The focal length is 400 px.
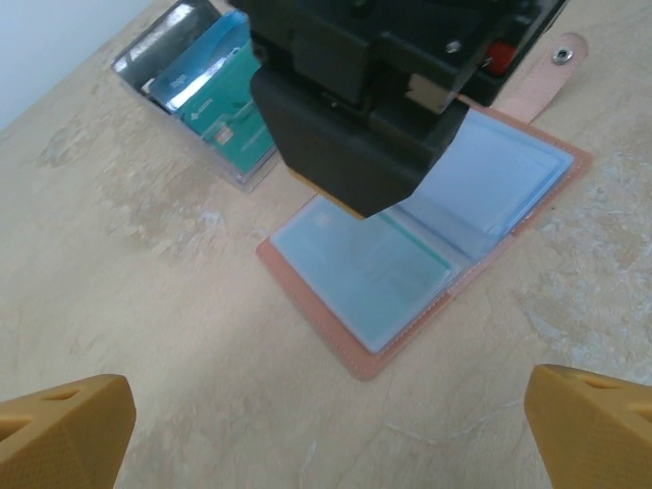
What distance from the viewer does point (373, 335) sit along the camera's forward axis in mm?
188

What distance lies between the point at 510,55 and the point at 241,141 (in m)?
0.205

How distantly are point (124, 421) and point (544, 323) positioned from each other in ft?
0.534

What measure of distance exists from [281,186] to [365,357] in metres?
0.131

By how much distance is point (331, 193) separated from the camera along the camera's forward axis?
0.145m

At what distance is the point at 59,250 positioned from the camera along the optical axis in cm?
32.5

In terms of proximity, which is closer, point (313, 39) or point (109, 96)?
point (313, 39)

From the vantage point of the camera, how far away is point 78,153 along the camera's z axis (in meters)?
0.395

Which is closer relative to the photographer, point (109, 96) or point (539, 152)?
point (539, 152)

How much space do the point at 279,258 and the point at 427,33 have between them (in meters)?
0.170

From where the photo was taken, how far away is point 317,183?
0.477 feet

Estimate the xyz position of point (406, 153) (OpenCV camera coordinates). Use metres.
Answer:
(0.023, -0.024, 0.107)

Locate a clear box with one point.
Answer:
(245, 173)

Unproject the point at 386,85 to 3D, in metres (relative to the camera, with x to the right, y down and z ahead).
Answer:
(0.016, -0.039, 0.099)

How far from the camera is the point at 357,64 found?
8.4 centimetres

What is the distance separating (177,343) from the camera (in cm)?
23.5

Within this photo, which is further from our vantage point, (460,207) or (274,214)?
(274,214)

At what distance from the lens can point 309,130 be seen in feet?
0.390
